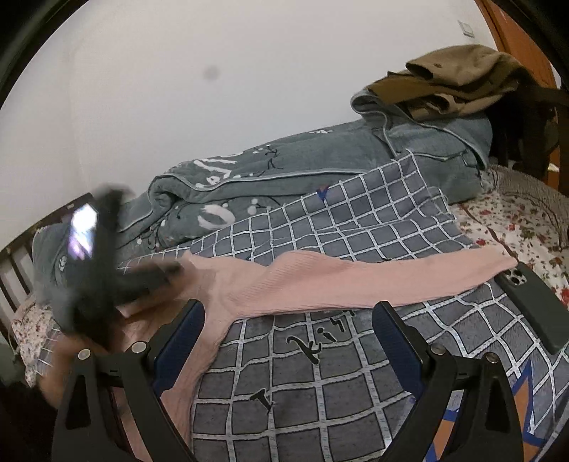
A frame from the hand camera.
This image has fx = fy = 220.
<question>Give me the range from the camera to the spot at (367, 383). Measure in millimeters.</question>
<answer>That's 140 millimeters.</answer>
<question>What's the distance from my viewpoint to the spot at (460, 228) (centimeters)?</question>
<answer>The depth is 30.0 centimeters.</answer>
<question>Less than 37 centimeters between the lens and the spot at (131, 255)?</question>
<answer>No.</answer>
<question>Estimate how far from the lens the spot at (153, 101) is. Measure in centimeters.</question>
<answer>That's 70.4 centimeters.</answer>
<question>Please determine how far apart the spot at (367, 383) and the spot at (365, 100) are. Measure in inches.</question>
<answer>Estimated: 22.4 inches.</answer>
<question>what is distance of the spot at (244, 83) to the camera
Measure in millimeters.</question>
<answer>Roughly 680 millimeters from the viewpoint.</answer>
